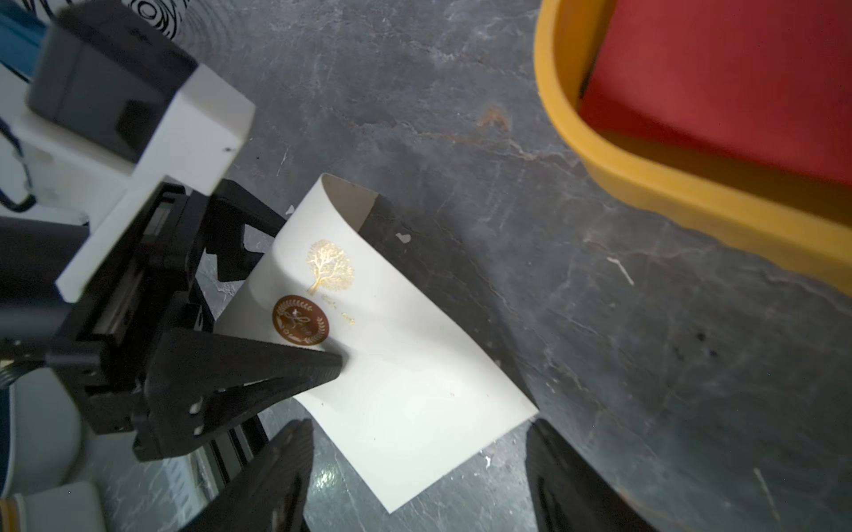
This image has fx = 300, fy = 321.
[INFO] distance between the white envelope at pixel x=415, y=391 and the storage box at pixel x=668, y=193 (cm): 12.9
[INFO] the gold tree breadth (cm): 2.1
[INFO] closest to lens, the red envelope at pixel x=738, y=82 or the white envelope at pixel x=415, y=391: red envelope
